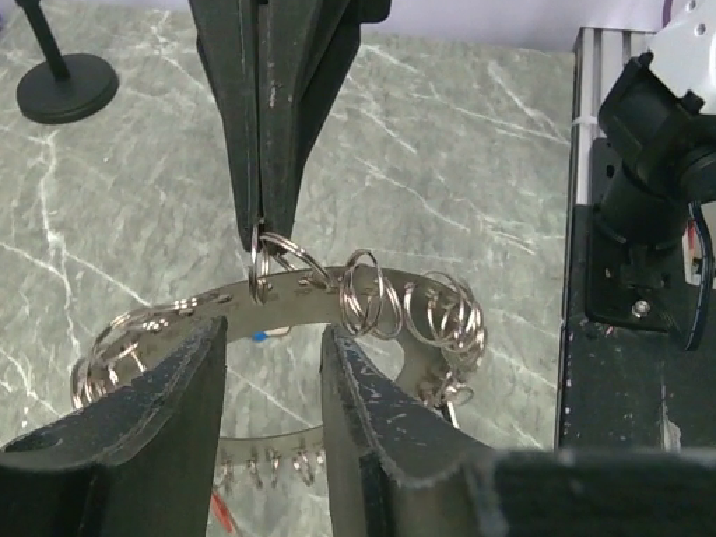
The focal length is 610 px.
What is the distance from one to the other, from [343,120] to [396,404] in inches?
21.33

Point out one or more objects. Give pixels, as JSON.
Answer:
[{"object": "keyring", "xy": [379, 305]}]

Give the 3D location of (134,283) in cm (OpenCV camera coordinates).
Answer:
(-18.7, 1.2, 48.9)

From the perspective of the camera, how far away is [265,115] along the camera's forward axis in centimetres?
14.3

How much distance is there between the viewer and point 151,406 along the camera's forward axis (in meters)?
0.088

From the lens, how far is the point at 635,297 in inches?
18.56

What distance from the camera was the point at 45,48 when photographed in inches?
23.28

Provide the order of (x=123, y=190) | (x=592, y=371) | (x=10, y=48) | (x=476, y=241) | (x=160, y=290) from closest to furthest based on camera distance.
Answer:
(x=592, y=371), (x=160, y=290), (x=476, y=241), (x=123, y=190), (x=10, y=48)

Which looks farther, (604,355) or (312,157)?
(312,157)

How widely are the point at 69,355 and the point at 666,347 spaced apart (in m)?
0.443

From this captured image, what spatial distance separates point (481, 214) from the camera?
53.6 centimetres

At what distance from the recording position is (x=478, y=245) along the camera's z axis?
51.4 centimetres

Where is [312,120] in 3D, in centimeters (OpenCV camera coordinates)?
(-1.3, -4.3, 17.4)

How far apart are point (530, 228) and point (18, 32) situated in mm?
653

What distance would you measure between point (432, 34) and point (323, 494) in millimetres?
557

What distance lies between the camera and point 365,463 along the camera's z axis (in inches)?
2.75

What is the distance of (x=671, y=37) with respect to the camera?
389 mm

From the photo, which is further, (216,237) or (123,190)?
(123,190)
